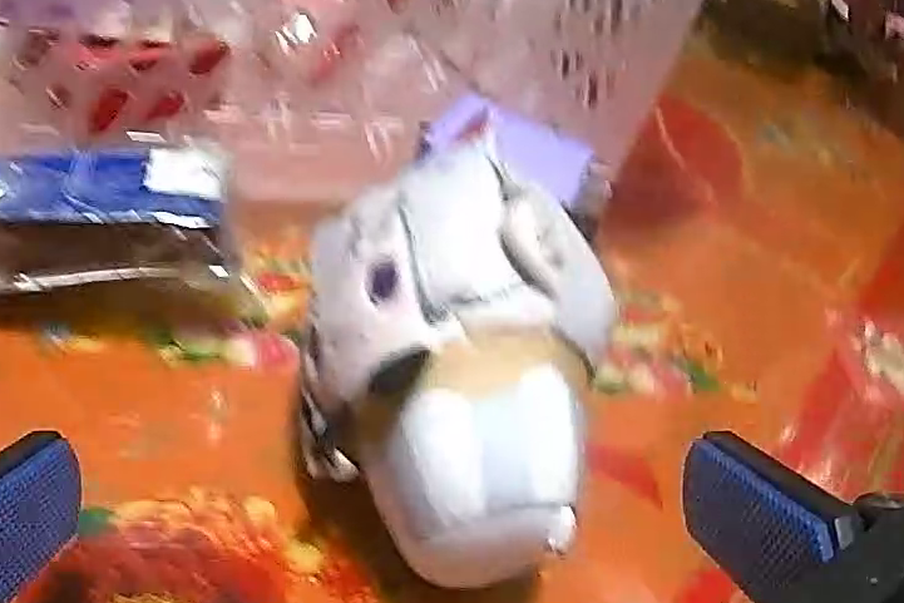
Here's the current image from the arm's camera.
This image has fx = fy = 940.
Would the white plush toy make it through a 10 centimetres-wide passage?
yes
How long is the white plush toy in actual size? Report lengths in cm. Don't use digits.
eight centimetres
